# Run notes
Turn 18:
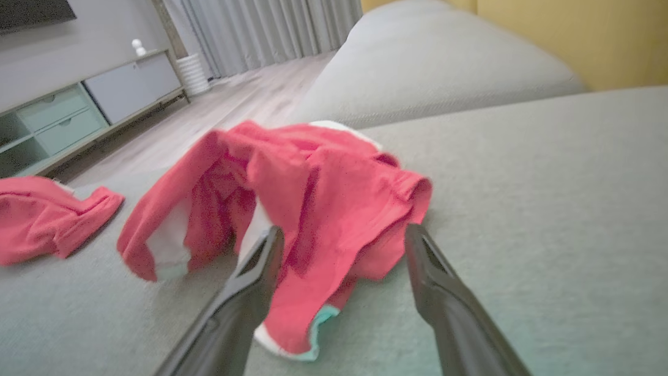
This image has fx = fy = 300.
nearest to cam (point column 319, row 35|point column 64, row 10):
point column 64, row 10
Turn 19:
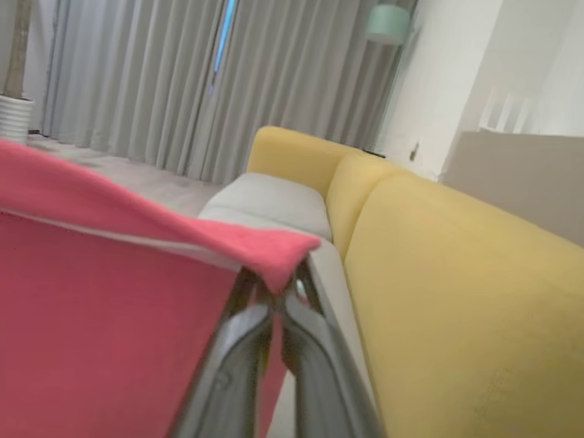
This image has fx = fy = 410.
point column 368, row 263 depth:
119 centimeters
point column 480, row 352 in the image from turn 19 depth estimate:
53 centimeters
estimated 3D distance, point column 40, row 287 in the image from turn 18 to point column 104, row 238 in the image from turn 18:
7 centimeters
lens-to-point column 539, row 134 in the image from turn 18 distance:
28 centimeters
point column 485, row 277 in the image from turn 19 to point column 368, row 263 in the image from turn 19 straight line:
60 centimeters
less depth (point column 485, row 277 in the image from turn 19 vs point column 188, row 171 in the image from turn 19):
point column 485, row 277 in the image from turn 19
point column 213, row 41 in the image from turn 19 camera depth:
343 centimeters
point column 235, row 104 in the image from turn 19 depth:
353 centimeters
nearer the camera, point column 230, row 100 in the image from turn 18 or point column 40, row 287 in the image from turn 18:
point column 40, row 287 in the image from turn 18
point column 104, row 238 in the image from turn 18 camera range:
31 centimeters
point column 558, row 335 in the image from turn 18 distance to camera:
13 centimeters
